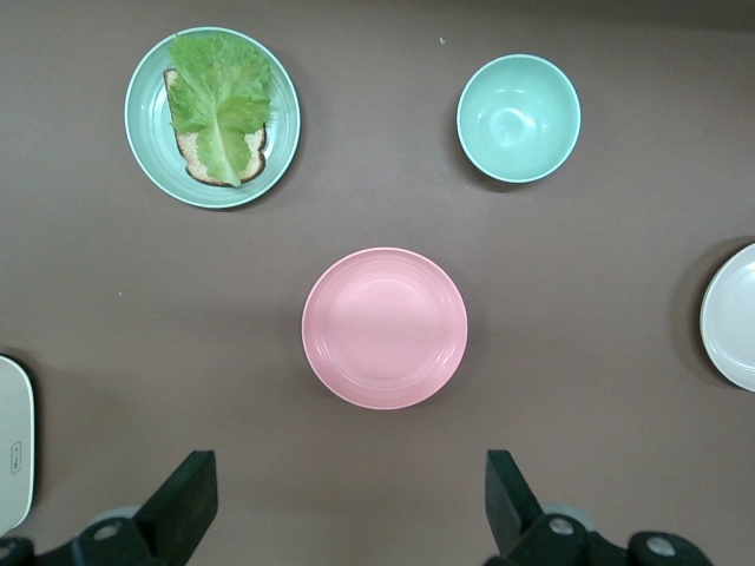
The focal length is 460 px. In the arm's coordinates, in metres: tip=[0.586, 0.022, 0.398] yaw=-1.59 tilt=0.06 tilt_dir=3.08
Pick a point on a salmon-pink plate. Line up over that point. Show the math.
Salmon-pink plate: pixel (386, 329)
Spot straight below the gripper: (374, 290)
Offset right in the image ≈ 0.015 m
Offset up in the image ≈ -0.048 m
Image right, in the arm's axes = (cos(yaw), sin(yaw)) = (cos(-1.59), sin(-1.59)) = (-0.019, -1.000)
Image up, in the arm's axes = (-sin(yaw), cos(yaw)) = (1.000, -0.019)
Move = offset right × image right + offset up × image up = 0.015 × (-0.019, -1.000) + (-0.048) × (1.000, -0.019) = (-0.048, -0.014) m
Target = tip + move = (0.586, 0.022) + (-0.048, -0.014) = (0.538, 0.008) m
Distance to move = √((-0.048)² + (-0.014)²) = 0.050 m
Lined up before moving (within 0.02 m)? 0.050 ≥ 0.02, so no
